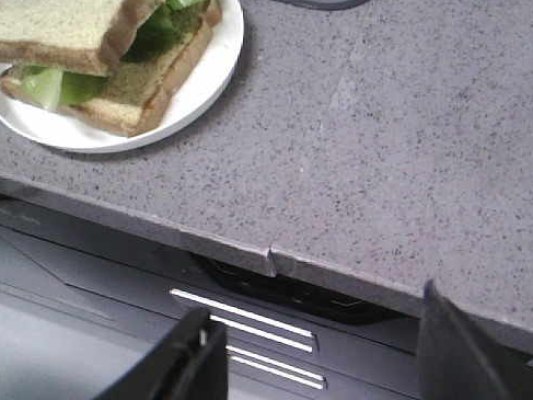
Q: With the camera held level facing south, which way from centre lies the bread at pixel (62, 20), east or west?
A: east
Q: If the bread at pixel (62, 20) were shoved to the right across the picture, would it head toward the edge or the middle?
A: the middle
